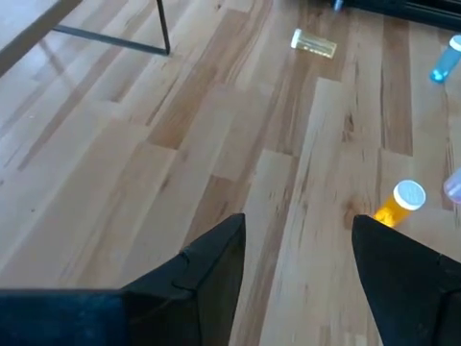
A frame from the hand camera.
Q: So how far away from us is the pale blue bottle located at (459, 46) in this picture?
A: 0.404 m
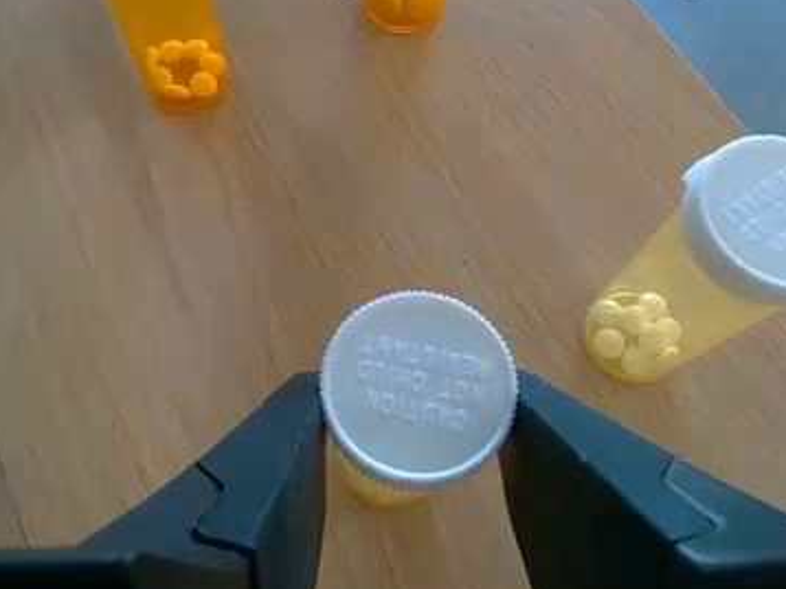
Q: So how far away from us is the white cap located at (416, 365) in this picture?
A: 0.096 m
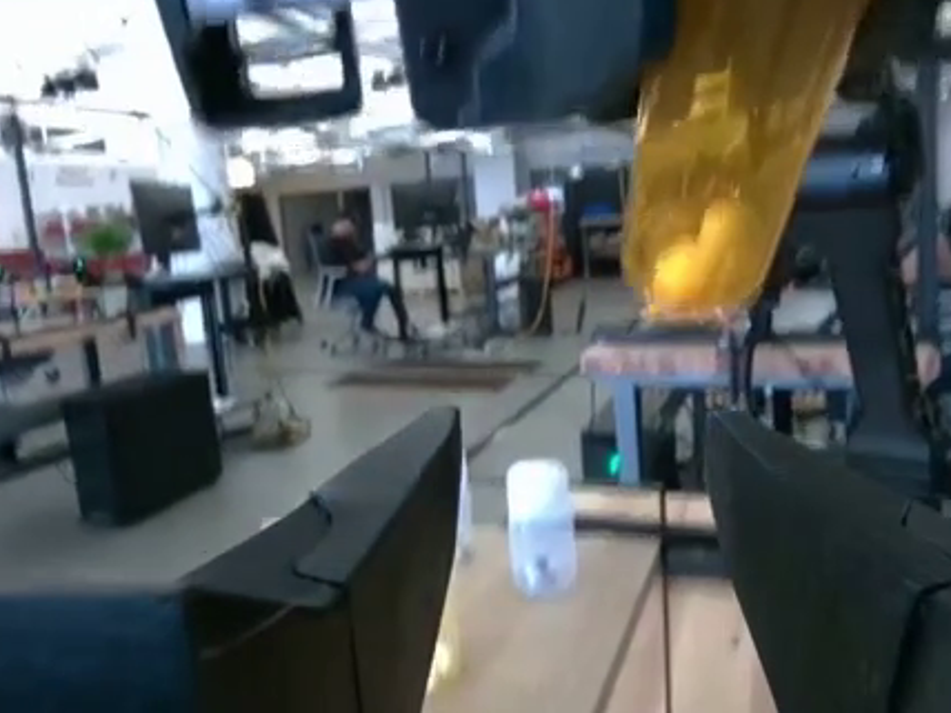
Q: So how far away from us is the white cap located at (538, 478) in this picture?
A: 0.386 m
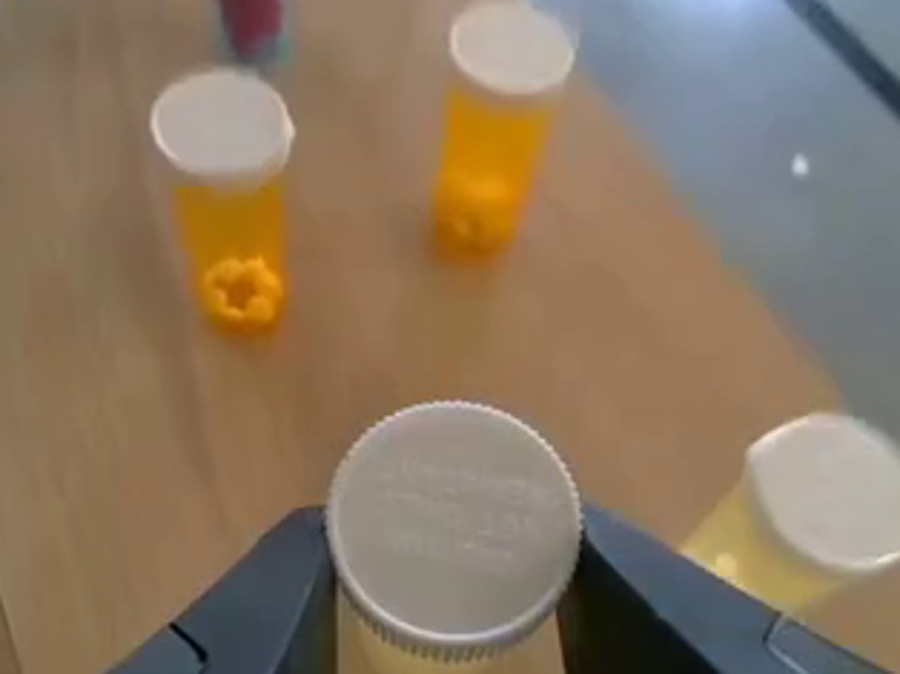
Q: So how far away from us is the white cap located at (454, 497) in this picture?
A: 0.095 m
